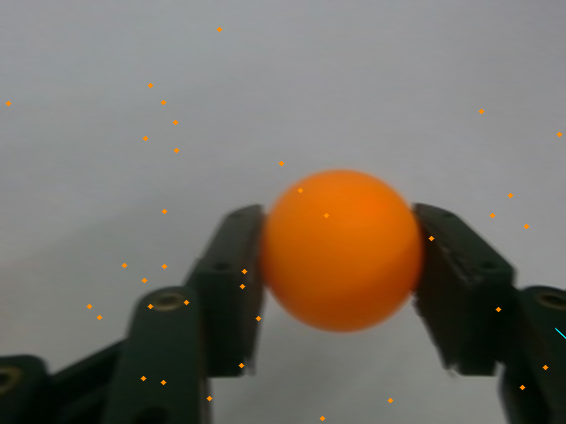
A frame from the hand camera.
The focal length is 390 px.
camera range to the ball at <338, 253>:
3.0 in
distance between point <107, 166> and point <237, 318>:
5.4 in
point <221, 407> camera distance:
5.7 in
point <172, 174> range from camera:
7.4 in
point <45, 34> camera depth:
8.3 in
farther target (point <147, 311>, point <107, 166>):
point <107, 166>
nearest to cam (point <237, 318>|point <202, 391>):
point <202, 391>
